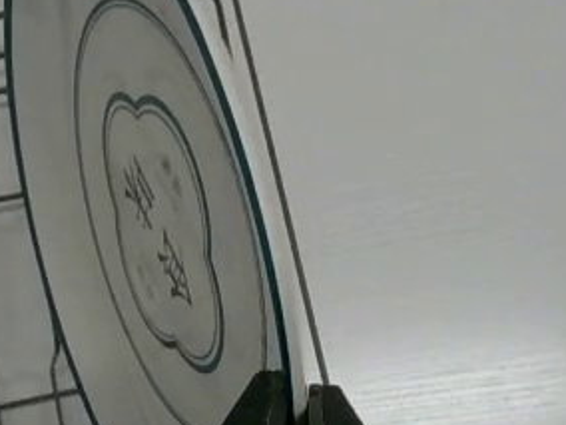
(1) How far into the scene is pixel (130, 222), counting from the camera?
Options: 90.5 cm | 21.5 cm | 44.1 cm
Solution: 21.5 cm
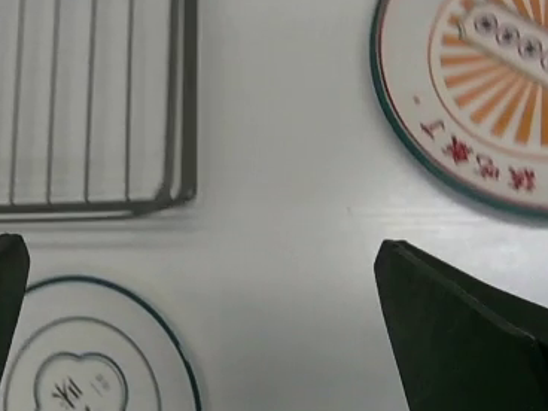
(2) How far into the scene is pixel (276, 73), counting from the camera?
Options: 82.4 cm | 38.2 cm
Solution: 38.2 cm
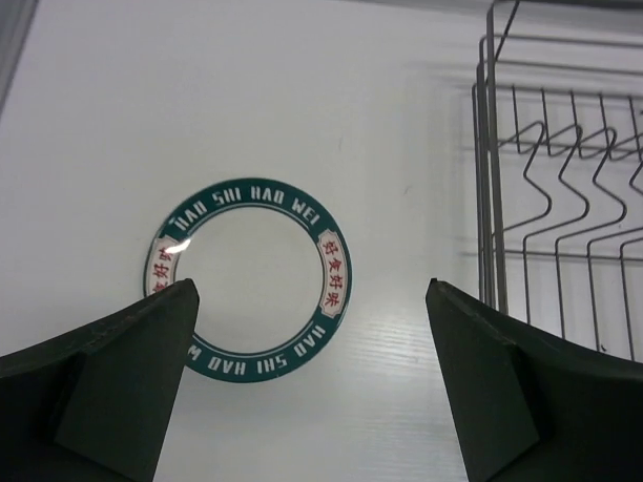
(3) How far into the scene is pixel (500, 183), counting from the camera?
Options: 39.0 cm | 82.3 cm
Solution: 39.0 cm
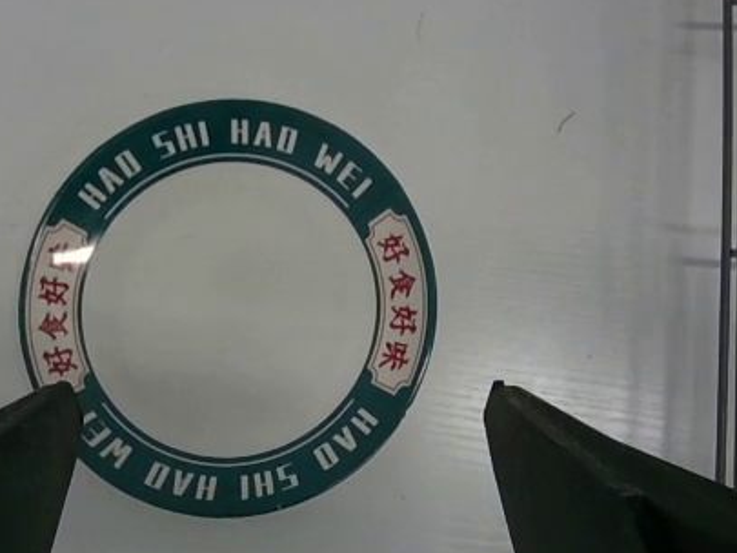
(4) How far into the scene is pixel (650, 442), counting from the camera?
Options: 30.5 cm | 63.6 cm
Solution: 30.5 cm
